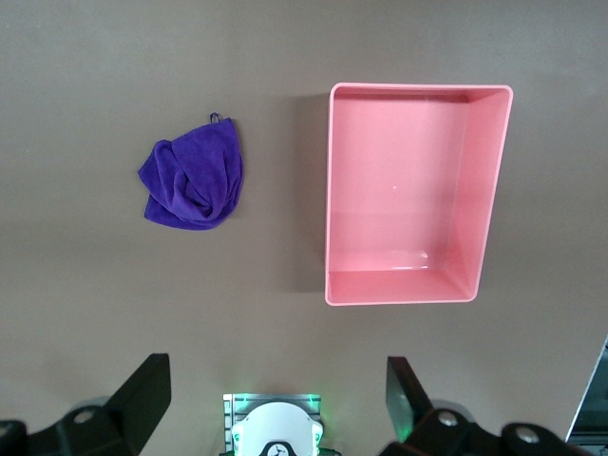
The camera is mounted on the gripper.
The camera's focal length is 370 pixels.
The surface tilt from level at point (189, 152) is 18 degrees.
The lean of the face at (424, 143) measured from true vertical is 89 degrees.
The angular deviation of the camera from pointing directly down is 20 degrees.
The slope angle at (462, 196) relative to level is 83 degrees.
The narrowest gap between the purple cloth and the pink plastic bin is 131 mm.
